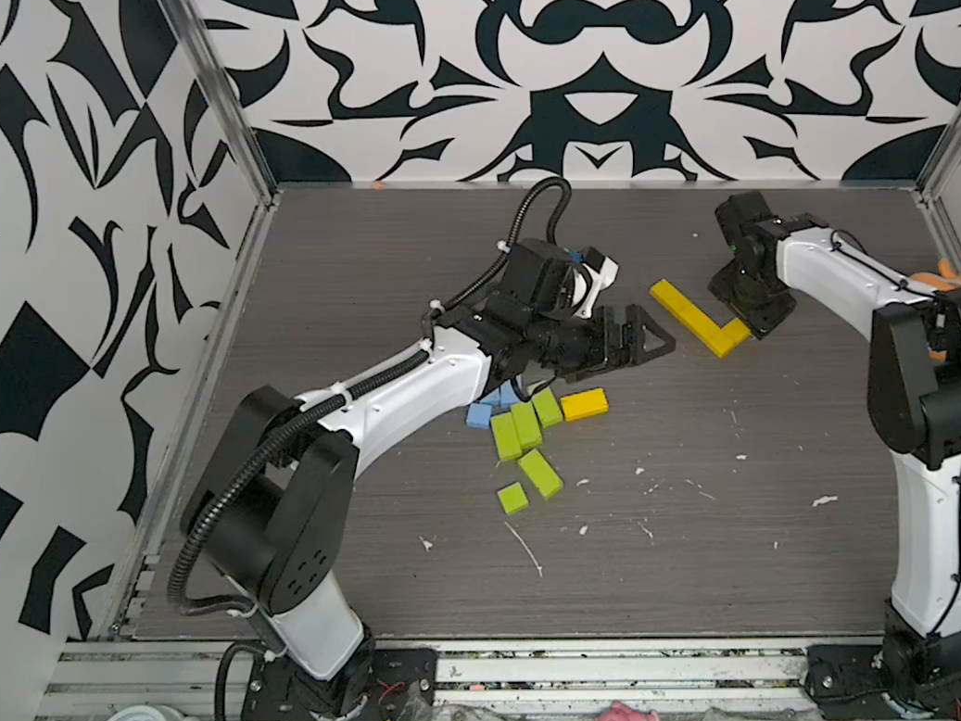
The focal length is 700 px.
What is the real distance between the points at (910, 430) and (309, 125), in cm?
100.0
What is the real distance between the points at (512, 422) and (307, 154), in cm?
61.2
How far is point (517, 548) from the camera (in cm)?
85.4
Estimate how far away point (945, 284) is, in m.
0.991
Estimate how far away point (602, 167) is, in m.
1.245
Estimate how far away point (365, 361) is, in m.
0.566
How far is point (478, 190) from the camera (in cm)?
123.9
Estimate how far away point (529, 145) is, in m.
1.211
